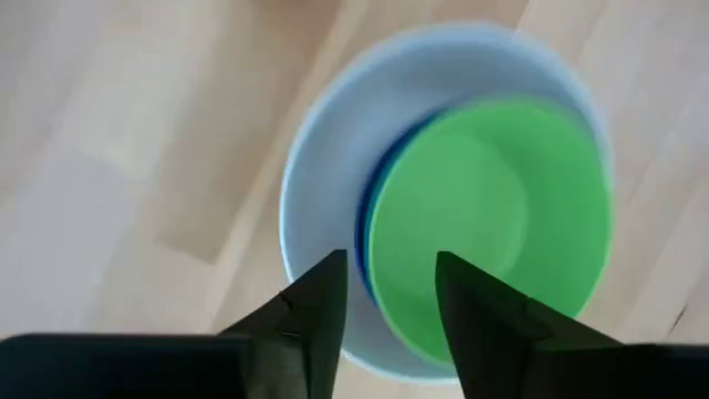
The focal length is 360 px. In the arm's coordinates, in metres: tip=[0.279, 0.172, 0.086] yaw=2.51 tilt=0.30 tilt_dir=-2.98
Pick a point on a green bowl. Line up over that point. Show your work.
Green bowl: pixel (486, 222)
Where the gripper would land: (340, 215)
Gap right in the image ≈ 0.073 m
Gap up in the image ≈ -0.002 m
Image right, in the arm's axes = (cos(yaw), sin(yaw)) = (cos(2.51), sin(2.51)) = (-0.807, 0.590)
Image up, in the arm's axes = (-sin(yaw), cos(yaw)) = (-0.590, -0.807)
Move = gap right × image right + gap up × image up = 0.073 × (-0.807, 0.590) + (-0.002) × (-0.590, -0.807) = (-0.058, 0.045) m
Goal = tip + move = (0.279, 0.172) + (-0.058, 0.045) = (0.221, 0.217) m
Distance to move = √((-0.058)² + 0.045²) = 0.073 m
Lined up already (within 0.02 m)? 0.073 ≥ 0.02, so no
